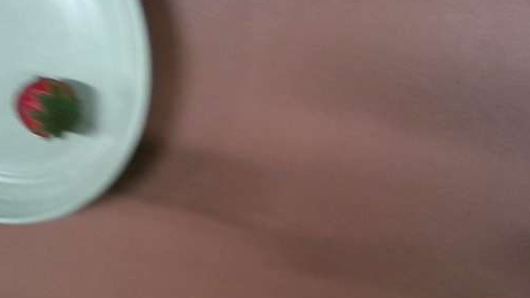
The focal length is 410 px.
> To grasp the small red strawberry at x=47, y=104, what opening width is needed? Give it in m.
Approx. 0.030 m.
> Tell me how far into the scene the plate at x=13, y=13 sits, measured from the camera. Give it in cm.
Approx. 21.1 cm.
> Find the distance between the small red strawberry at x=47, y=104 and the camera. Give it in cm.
Approx. 21.0 cm.
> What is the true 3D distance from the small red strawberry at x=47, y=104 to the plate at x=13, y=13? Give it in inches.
Approx. 2.0 in.
